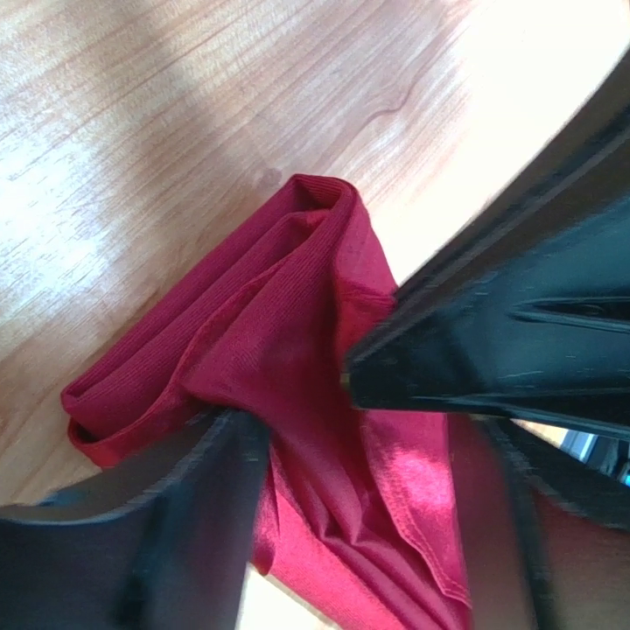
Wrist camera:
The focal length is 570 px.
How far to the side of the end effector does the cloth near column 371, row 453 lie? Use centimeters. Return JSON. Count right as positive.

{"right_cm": 0.3}

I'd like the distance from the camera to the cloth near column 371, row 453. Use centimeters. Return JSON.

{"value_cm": 13.2}

